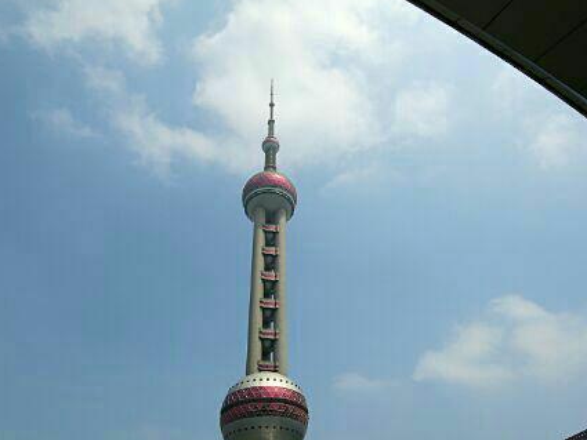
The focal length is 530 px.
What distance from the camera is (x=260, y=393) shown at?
235 ft

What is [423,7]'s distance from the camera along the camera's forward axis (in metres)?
7.76

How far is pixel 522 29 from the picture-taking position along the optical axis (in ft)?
25.4

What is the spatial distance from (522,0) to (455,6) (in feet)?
2.99

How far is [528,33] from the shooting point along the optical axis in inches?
307

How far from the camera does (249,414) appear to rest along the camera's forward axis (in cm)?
7125

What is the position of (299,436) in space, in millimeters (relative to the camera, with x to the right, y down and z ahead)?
(842, 30760, 73236)

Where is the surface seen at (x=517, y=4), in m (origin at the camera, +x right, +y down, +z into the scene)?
(3.14, -2.99, 7.45)

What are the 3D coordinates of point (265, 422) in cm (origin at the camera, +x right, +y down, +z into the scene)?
(-367, 2764, 7049)

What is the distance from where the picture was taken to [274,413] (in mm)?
70702

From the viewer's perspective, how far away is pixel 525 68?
851 cm

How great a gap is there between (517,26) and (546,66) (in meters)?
0.94

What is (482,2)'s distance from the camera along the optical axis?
749cm

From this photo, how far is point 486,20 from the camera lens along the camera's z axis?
7.72 meters
